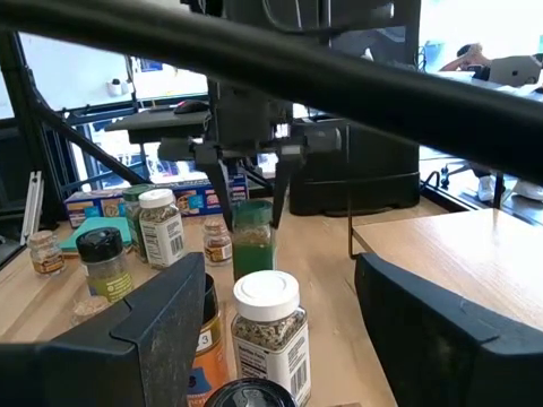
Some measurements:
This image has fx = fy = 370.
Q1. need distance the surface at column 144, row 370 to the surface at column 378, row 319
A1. about 0.058m

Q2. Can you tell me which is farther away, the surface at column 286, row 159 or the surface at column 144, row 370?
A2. the surface at column 286, row 159

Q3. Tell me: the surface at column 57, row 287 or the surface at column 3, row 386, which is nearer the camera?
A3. the surface at column 3, row 386

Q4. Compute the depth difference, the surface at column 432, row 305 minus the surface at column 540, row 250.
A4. about -0.316m

